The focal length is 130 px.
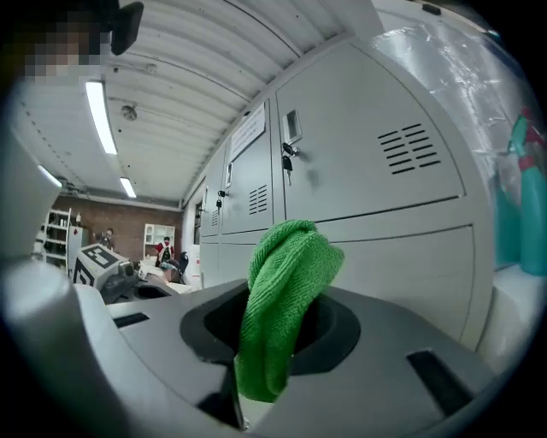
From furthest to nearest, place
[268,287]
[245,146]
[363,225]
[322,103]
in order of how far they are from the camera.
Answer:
[245,146] > [322,103] > [363,225] > [268,287]

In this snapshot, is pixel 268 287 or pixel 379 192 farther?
pixel 379 192

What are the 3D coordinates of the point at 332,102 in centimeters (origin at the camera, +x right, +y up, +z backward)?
(11.3, 22.2, -18.8)

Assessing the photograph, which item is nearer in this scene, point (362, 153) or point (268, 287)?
point (268, 287)

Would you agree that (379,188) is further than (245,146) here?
No

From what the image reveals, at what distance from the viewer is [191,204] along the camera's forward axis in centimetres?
359.6

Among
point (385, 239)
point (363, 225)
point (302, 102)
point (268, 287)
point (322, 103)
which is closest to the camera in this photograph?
point (268, 287)

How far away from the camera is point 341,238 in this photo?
16.5 centimetres

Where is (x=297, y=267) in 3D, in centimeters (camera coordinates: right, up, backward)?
(1.2, -2.5, -6.3)

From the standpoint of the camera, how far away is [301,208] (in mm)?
220

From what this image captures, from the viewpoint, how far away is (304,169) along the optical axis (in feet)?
0.73

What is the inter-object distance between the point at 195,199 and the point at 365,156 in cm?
403.7

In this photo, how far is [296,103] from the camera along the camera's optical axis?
255 millimetres

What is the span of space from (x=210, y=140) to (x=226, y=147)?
66.36 inches

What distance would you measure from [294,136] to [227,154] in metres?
0.37

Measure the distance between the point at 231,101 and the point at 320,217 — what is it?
1.77 m

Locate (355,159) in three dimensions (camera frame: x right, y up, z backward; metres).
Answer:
(0.119, 0.083, -0.159)

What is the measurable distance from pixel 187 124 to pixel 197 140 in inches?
13.49

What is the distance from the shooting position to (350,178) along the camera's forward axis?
0.16m

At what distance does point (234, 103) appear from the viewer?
3.958 feet

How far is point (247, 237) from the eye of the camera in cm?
32.4

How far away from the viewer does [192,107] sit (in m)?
1.13

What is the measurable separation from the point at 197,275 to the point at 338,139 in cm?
212.5
